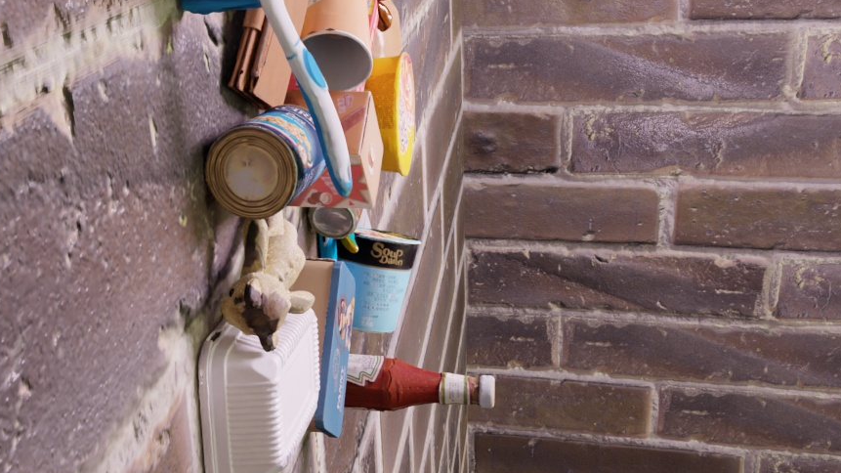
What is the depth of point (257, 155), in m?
0.691
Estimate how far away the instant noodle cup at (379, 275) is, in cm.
112.2
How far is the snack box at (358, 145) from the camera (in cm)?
87.5
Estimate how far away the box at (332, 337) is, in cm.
91.2
